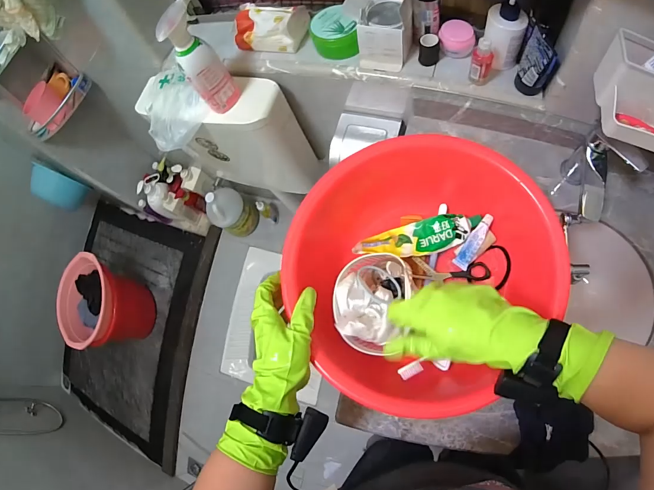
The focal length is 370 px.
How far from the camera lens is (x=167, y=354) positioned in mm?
1413

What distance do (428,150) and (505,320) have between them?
279 millimetres

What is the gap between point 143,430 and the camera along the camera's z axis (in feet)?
4.53

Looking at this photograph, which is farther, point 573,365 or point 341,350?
point 341,350

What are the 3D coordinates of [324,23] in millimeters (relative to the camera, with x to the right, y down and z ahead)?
(-20, -378, 546)

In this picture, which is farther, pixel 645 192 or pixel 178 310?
pixel 178 310

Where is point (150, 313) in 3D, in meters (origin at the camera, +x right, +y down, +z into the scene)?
(-0.812, 0.322, 1.498)

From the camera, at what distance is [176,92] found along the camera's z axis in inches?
25.21

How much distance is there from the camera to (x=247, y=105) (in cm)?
62.1

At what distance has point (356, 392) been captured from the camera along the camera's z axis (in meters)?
0.40

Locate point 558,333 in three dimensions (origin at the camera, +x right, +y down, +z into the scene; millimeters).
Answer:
(204, 87, 276)

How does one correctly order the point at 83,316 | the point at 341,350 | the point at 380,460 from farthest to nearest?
the point at 83,316, the point at 380,460, the point at 341,350

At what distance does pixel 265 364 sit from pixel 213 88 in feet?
1.46

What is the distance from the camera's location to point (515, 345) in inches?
11.56

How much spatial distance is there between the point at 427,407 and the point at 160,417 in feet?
4.70

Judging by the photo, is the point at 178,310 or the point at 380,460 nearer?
the point at 380,460

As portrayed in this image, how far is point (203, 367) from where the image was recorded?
1396mm

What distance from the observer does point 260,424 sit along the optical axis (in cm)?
36.7

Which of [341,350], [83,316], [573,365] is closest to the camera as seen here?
[573,365]

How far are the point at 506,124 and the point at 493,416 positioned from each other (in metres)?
0.47

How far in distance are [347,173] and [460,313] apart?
0.792 feet

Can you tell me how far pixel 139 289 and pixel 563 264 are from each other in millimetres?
1636

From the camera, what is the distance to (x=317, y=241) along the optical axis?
48.1 centimetres
